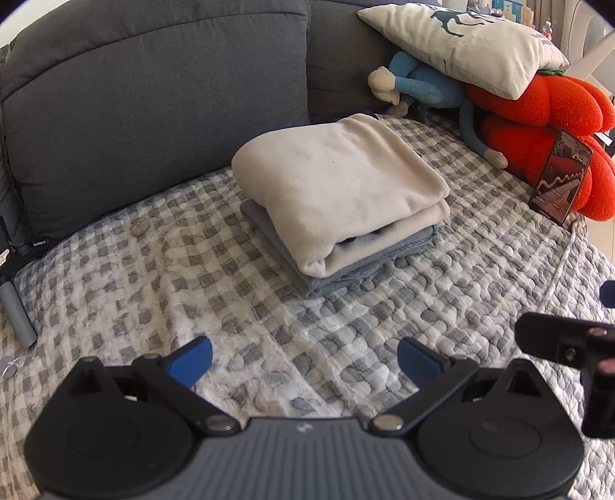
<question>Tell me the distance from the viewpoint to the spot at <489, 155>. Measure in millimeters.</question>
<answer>406 mm or so.</answer>
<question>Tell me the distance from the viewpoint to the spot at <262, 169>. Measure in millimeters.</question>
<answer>257 mm or so.</answer>
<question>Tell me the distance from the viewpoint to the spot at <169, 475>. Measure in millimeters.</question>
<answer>40 mm or so.</answer>
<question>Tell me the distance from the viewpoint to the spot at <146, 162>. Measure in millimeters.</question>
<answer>355 mm or so.</answer>
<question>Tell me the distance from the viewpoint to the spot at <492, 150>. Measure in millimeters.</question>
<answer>404 mm or so.</answer>
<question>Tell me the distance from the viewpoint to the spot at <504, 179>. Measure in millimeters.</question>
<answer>401 mm or so.</answer>
